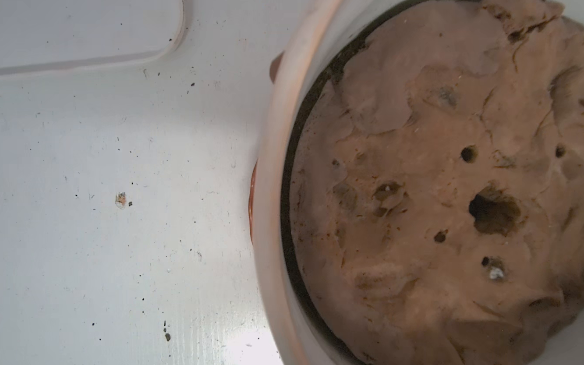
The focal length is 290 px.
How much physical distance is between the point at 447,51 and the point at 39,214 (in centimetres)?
26.7

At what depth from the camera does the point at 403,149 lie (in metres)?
0.12

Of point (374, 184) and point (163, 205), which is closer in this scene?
point (374, 184)

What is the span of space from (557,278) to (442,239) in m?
0.06

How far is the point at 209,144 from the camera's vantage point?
8.39 inches

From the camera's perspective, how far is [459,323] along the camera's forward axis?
0.12 meters

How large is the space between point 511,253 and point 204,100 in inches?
7.65

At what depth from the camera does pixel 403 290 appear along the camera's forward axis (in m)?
0.12

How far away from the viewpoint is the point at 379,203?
12.5 centimetres

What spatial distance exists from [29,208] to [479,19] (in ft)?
0.94

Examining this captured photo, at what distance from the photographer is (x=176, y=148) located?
21.1 centimetres

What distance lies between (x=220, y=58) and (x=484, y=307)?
205 mm

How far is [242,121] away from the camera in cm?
21.4

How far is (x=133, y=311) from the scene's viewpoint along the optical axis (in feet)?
0.69

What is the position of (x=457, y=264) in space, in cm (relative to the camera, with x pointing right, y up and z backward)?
(6.8, -3.2, -12.4)

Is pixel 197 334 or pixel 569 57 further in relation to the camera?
pixel 197 334

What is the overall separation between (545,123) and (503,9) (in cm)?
4.6

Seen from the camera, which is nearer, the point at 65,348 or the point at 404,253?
the point at 404,253

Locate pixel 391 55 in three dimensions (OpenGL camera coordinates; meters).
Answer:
(0.038, 0.045, -0.123)

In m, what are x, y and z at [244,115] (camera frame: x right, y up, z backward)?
(-0.034, 0.044, -0.214)

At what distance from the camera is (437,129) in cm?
12.4
